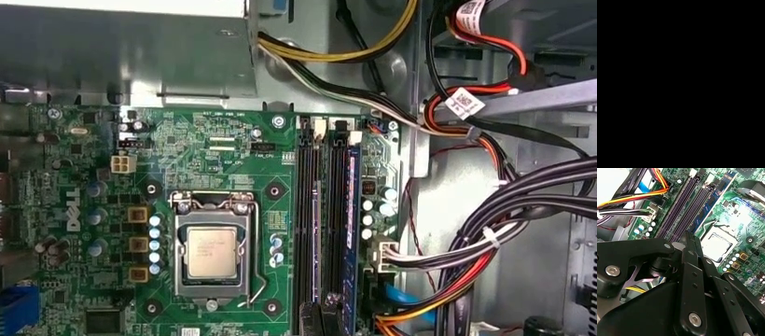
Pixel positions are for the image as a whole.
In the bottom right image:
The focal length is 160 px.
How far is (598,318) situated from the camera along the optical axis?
0.201 feet

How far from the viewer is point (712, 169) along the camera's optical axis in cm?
19.8

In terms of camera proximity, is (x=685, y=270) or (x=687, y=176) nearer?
(x=685, y=270)

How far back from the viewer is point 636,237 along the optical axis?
0.784 feet

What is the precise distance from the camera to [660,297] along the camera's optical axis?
75mm

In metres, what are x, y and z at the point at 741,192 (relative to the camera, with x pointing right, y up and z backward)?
(0.069, 0.069, -0.185)

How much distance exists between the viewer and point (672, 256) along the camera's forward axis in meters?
0.11

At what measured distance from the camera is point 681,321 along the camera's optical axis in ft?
0.20

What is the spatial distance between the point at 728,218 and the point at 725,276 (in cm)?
12.7

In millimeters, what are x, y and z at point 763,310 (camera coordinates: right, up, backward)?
(50, -36, -97)

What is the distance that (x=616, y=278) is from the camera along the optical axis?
0.07m

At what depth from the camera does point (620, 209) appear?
0.17 metres

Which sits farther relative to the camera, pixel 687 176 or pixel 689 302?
pixel 687 176

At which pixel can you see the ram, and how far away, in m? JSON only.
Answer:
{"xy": [712, 200], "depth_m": 0.210}

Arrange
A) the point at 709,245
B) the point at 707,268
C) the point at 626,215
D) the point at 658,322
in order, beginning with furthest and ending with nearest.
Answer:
the point at 709,245
the point at 626,215
the point at 707,268
the point at 658,322

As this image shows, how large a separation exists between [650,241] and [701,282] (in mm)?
45

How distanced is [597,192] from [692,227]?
148mm

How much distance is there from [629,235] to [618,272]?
178 mm
